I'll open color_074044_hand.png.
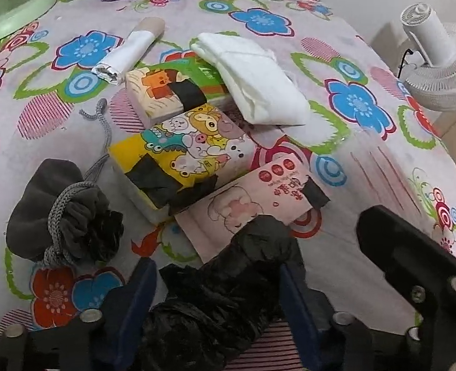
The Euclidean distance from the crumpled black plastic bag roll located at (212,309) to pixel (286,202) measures 3.2 inches.
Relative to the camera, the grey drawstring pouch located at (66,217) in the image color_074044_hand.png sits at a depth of 4.2 inches.
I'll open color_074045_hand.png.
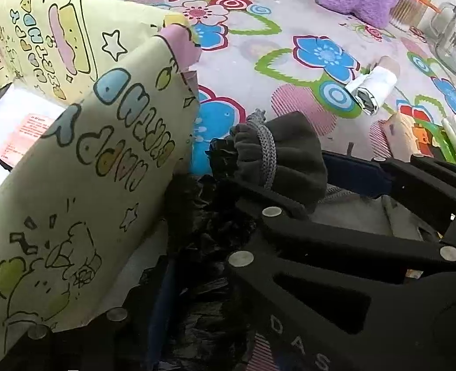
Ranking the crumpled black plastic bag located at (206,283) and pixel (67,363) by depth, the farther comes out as the crumpled black plastic bag located at (206,283).
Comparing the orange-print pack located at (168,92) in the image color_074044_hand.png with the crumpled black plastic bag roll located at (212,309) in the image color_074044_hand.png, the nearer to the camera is the crumpled black plastic bag roll.
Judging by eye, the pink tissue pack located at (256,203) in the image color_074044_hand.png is 6.2 inches from the camera.
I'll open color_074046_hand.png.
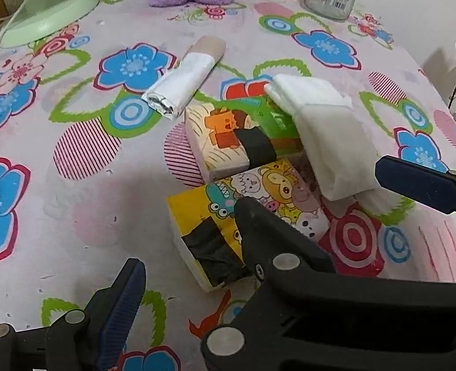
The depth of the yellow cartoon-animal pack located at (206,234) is 5.0 inches.
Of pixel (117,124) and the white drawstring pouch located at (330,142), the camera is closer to the white drawstring pouch located at (330,142).
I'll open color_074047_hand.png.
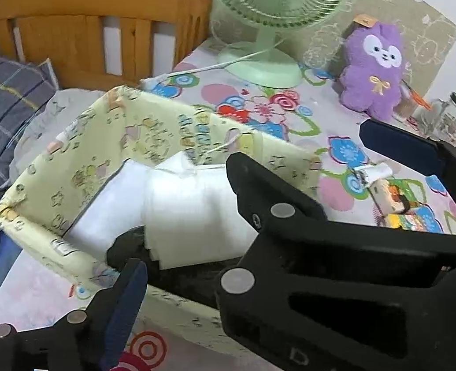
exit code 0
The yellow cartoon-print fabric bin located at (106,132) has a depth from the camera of 9.1 inches.
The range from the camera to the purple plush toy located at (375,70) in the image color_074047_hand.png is 17.2 inches.
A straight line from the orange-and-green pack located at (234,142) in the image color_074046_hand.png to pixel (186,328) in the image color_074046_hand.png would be 4.2 inches long.
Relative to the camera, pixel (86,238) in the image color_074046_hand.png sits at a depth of 5.6 inches.
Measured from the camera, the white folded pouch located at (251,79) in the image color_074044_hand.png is 6.5 inches away.
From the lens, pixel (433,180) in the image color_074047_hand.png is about 16.5 inches away.
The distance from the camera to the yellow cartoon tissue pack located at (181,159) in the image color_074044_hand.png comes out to 5.8 inches.
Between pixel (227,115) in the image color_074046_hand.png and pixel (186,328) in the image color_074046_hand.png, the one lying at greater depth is pixel (227,115) in the image color_074046_hand.png.
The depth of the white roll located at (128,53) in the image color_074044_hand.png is 8.2 inches.
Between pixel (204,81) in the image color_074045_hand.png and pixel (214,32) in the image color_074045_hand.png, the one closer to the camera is pixel (204,81) in the image color_074045_hand.png.
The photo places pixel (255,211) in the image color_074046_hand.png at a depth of 3.8 inches.
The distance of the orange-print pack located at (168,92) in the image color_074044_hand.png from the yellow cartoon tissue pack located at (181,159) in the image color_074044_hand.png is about 2.2 inches.
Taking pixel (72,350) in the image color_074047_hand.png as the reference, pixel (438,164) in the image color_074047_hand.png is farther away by 2.0 inches.
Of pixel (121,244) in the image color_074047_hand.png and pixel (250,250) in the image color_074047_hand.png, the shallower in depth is pixel (250,250) in the image color_074047_hand.png.
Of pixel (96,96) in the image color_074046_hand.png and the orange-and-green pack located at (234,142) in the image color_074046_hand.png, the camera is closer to the orange-and-green pack located at (234,142) in the image color_074046_hand.png.
